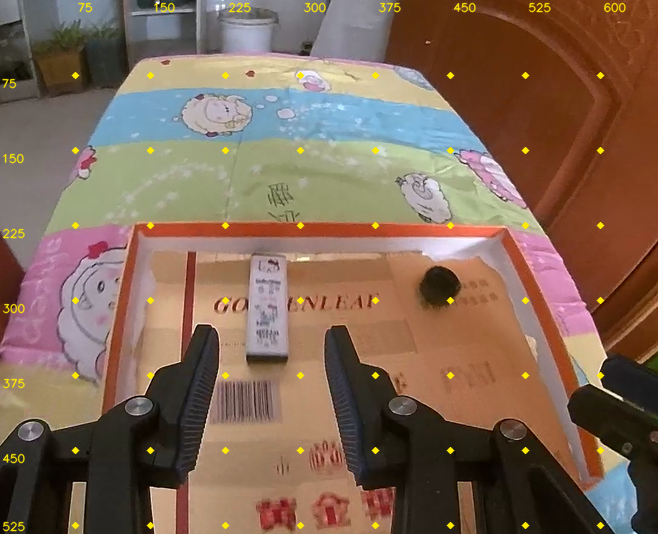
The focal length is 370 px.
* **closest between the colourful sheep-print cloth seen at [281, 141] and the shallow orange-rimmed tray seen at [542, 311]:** shallow orange-rimmed tray
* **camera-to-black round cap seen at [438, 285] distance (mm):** 274
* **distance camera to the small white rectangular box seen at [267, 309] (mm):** 231
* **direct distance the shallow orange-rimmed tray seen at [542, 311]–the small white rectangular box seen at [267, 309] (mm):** 212
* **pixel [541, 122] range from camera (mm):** 592
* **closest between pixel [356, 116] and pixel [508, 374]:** pixel [508, 374]
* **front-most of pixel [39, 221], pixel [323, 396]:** pixel [323, 396]
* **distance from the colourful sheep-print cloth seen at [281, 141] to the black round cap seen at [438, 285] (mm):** 222
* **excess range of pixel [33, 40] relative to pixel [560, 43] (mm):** 574
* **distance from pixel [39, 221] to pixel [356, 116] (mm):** 1024
